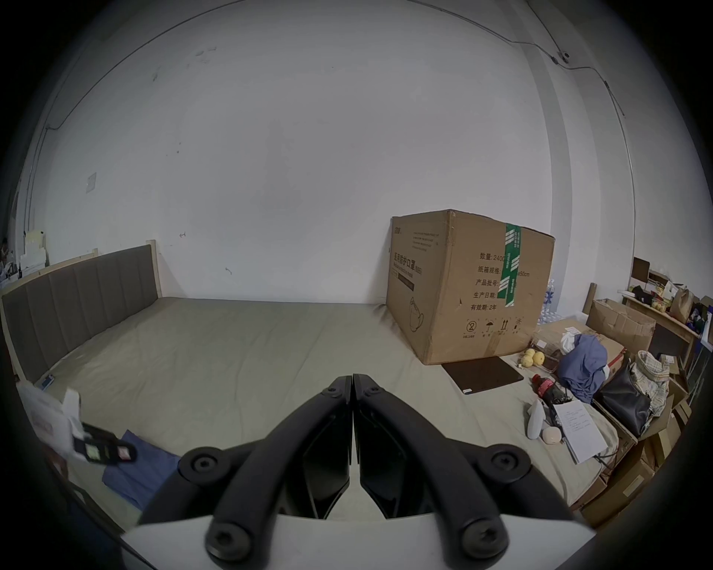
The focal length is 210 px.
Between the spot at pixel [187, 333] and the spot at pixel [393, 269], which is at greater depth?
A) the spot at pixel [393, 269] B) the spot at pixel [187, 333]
A) the spot at pixel [393, 269]
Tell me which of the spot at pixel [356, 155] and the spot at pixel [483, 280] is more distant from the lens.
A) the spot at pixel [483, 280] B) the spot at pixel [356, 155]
B) the spot at pixel [356, 155]
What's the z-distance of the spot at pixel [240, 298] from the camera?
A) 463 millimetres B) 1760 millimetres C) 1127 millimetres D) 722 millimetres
C) 1127 millimetres
